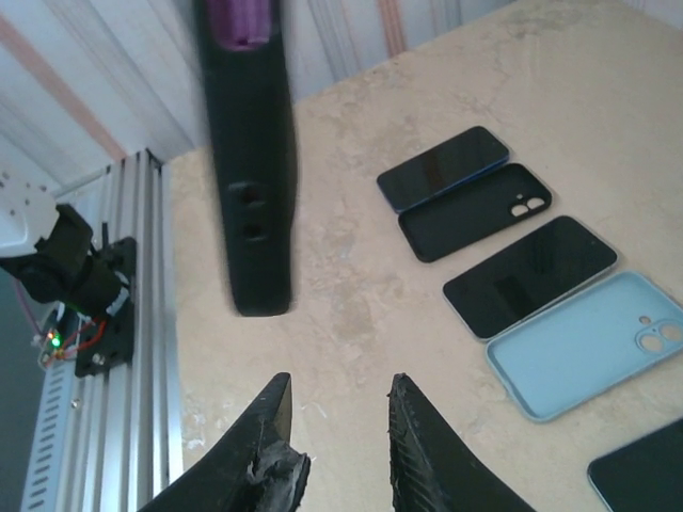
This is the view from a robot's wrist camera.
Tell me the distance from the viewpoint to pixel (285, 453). roughly 7.9 centimeters
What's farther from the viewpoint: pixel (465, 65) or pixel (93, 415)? pixel (465, 65)
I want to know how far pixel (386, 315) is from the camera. roughly 41.4 centimeters
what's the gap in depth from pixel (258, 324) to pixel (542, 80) roughly 8.7 centimeters
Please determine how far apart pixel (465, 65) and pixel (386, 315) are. roughly 40.8 centimeters
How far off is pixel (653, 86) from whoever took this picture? roughly 47.9 centimeters
